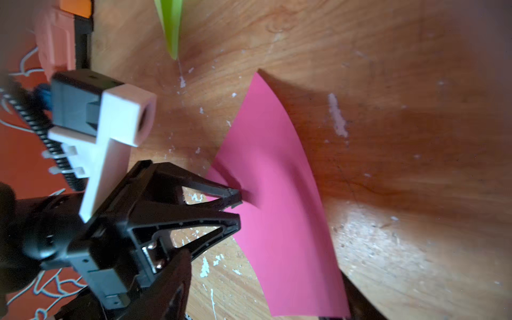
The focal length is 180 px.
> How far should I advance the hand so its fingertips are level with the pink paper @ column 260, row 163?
The pink paper @ column 260, row 163: 0.078 metres.
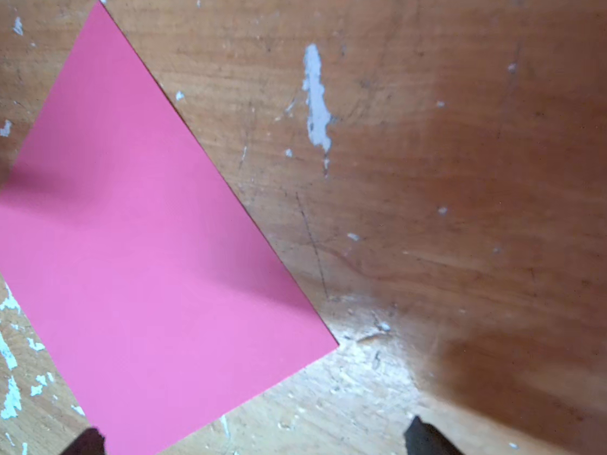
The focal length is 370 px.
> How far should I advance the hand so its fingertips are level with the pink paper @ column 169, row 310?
The pink paper @ column 169, row 310: 0.060 metres.
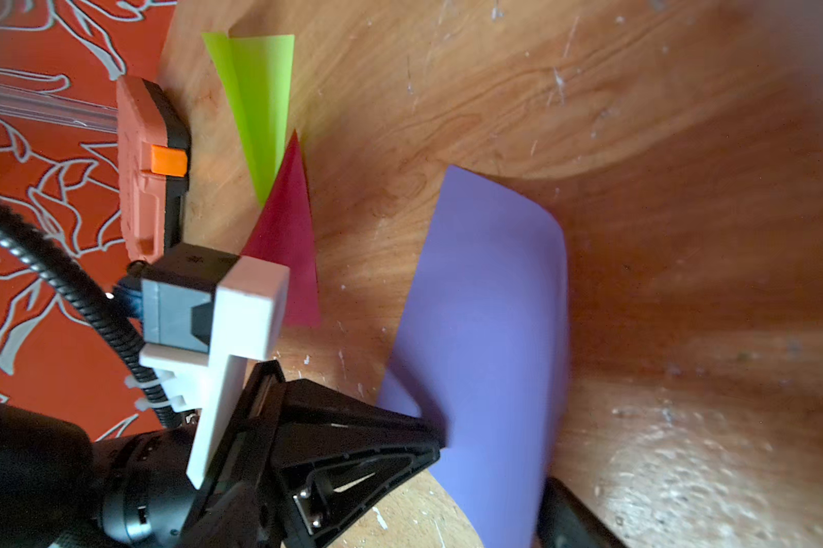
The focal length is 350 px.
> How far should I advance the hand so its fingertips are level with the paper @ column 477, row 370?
The paper @ column 477, row 370: 0.072 metres.
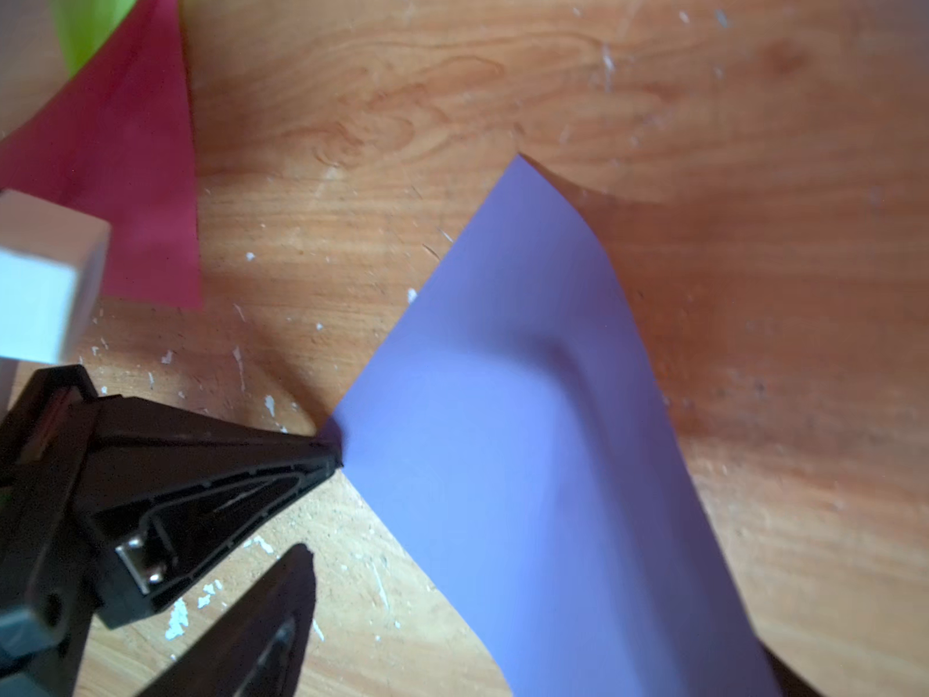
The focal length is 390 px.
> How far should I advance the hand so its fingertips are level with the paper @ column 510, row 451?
The paper @ column 510, row 451: 0.053 metres.
